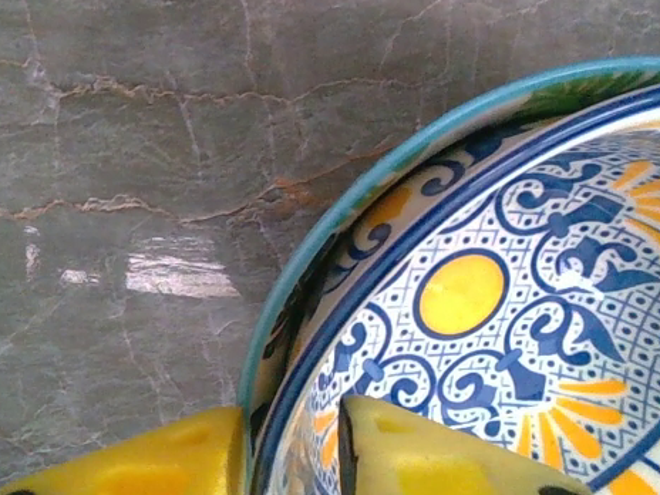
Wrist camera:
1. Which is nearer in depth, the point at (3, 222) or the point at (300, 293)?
That would be the point at (300, 293).
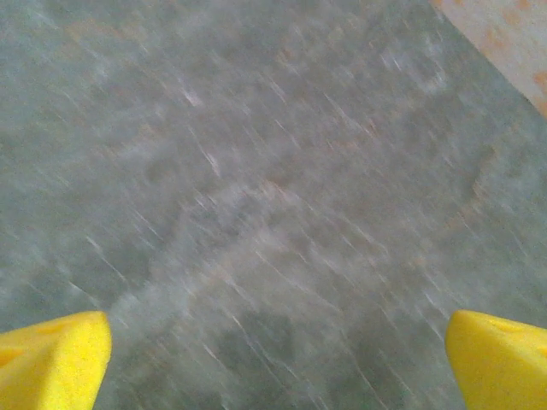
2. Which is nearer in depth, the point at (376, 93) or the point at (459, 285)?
That would be the point at (459, 285).
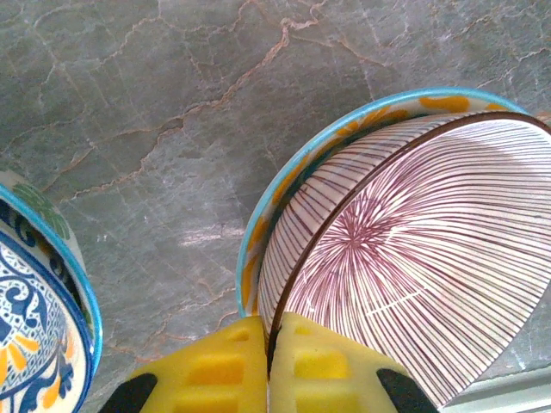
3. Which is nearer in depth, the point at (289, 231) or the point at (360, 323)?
That would be the point at (289, 231).
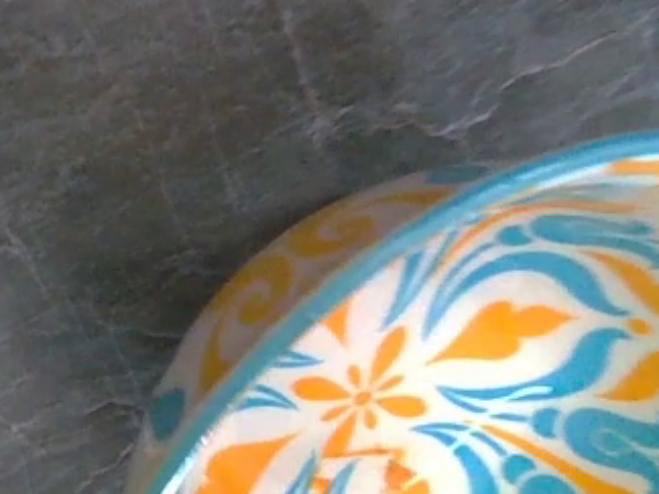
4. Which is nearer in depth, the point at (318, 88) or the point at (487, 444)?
That would be the point at (318, 88).
